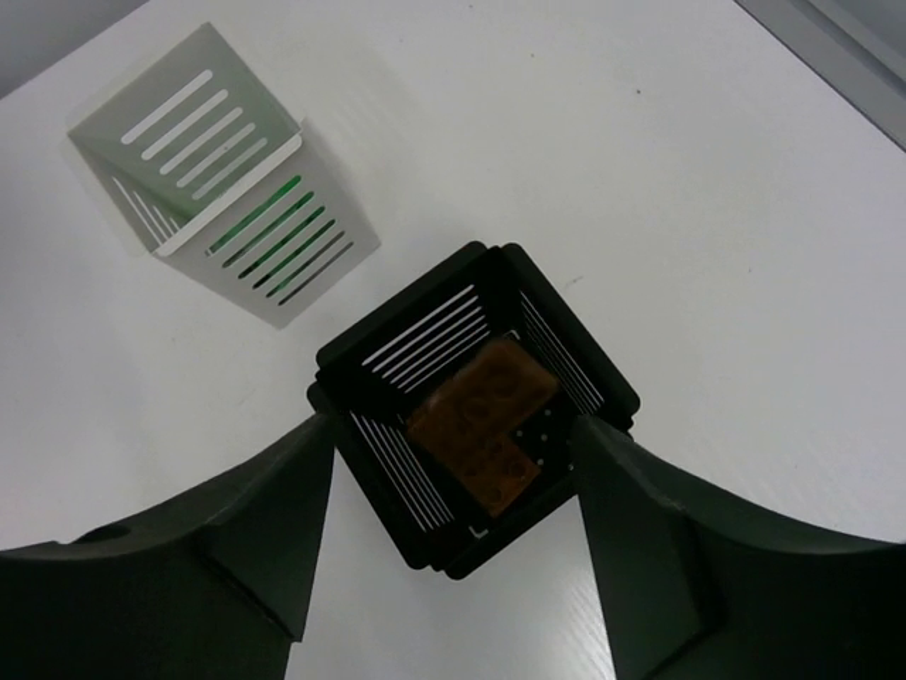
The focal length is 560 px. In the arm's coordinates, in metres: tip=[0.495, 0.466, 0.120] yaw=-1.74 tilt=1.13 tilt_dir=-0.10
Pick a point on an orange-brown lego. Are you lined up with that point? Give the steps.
Orange-brown lego: at (482, 411)
Spot straight below the gripper: (490, 460)
Gap right in the image ≈ -0.004 m
Gap up in the image ≈ 0.023 m
Image right, in the arm's axes = (cos(yaw), sin(yaw)) = (cos(-1.74), sin(-1.74)) = (-0.168, -0.986)
Image up, in the arm's axes = (-sin(yaw), cos(yaw)) = (0.986, -0.168)
Move = gap right × image right + gap up × image up = -0.004 × (-0.168, -0.986) + 0.023 × (0.986, -0.168) = (0.023, 0.000) m
Goal = tip + move = (0.495, 0.466) + (0.023, 0.000) = (0.518, 0.466) m
Length of the move = √(0.023² + 0.000²) = 0.023 m
Lined up (within 0.02 m)? 0.023 ≥ 0.02, so no
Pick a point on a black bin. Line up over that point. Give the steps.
Black bin: at (412, 342)
Spot straight below the gripper: (490, 460)
Gap right in the image ≈ -0.023 m
Gap up in the image ≈ 0.041 m
Image right, in the arm's axes = (cos(yaw), sin(yaw)) = (cos(-1.74), sin(-1.74)) = (-0.168, -0.986)
Image up, in the arm's axes = (-sin(yaw), cos(yaw)) = (0.986, -0.168)
Move = gap right × image right + gap up × image up = -0.023 × (-0.168, -0.986) + 0.041 × (0.986, -0.168) = (0.044, 0.016) m
Goal = tip + move = (0.495, 0.466) + (0.044, 0.016) = (0.539, 0.482) m
Length of the move = √(0.044² + 0.016²) = 0.047 m
Lined up before moving (within 0.02 m)? 0.047 ≥ 0.02, so no
